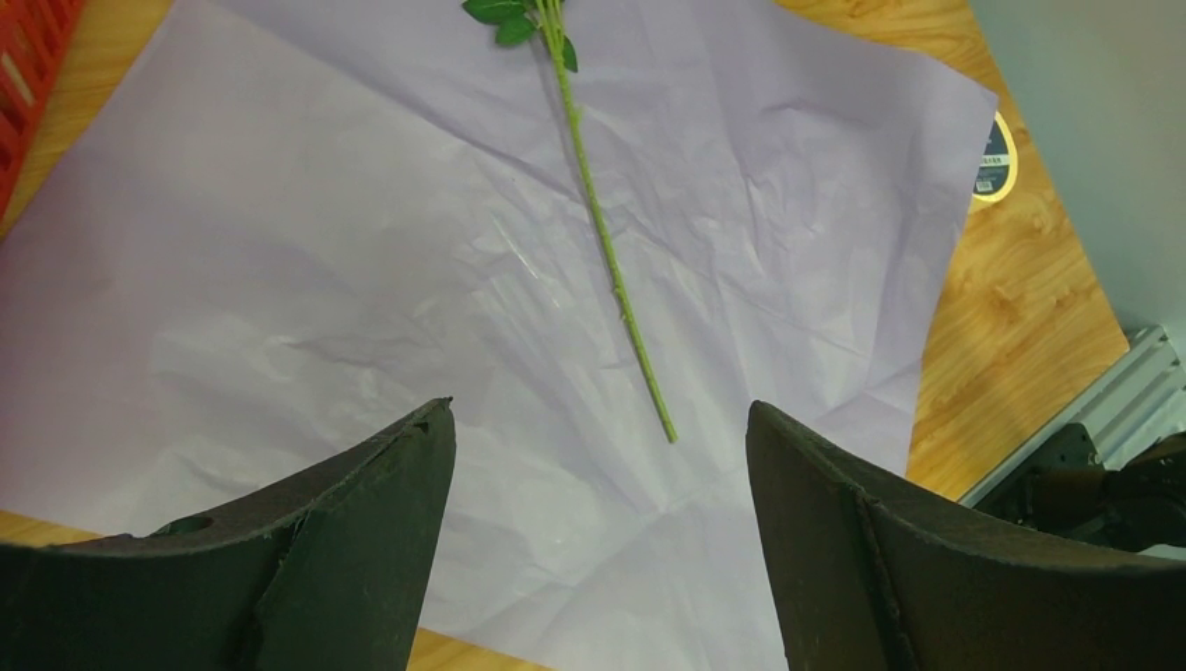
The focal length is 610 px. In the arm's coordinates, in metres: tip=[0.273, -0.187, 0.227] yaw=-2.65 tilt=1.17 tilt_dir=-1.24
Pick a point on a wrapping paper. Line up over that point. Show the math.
Wrapping paper: at (302, 257)
Going straight down, the gripper lands at: (461, 457)
Gap right in the picture ~ -0.095 m
Gap up in the picture ~ 0.104 m
Picture right, in the arm's axes = (cos(yaw), sin(yaw)) = (cos(-2.65), sin(-2.65)) = (-0.882, -0.472)
Picture up, in the arm's axes = (-sin(yaw), cos(yaw)) = (0.472, -0.882)
Move = gap right * picture right + gap up * picture up = -0.095 * (-0.882, -0.472) + 0.104 * (0.472, -0.882) = (0.133, -0.047) m
Goal = tip + move = (0.273, -0.187) + (0.133, -0.047) = (0.406, -0.234) m
Distance to move = sqrt(0.133**2 + (-0.047)**2) = 0.141 m
Lined up before the move (within 0.02 m)? 0.141 >= 0.02, so no
